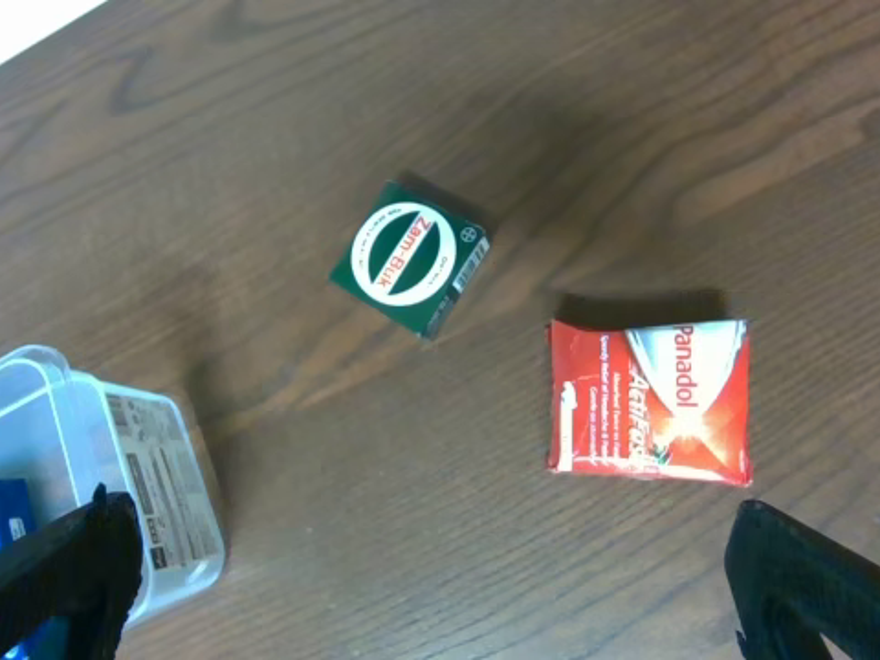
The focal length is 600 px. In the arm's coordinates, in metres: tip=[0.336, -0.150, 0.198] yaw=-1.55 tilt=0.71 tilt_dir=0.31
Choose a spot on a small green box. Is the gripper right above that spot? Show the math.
Small green box: at (407, 266)
Going straight down, the gripper lands at: (536, 500)
Gap right in the picture ≈ -0.059 m
Gap up in the picture ≈ 0.115 m
Picture right, in the arm's axes = (cos(yaw), sin(yaw)) = (cos(-1.55), sin(-1.55)) = (0.021, -1.000)
Picture up, in the arm's axes = (-sin(yaw), cos(yaw)) = (1.000, 0.021)
Move = gap right · picture right + gap up · picture up = -0.059 · (0.021, -1.000) + 0.115 · (1.000, 0.021) = (0.114, 0.061) m
Target = tip + move = (0.336, -0.150) + (0.114, 0.061) = (0.450, -0.089) m
Length of the move = √(0.114² + 0.061²) = 0.129 m
Lined up (within 0.02 m)? 0.129 ≥ 0.02, so no
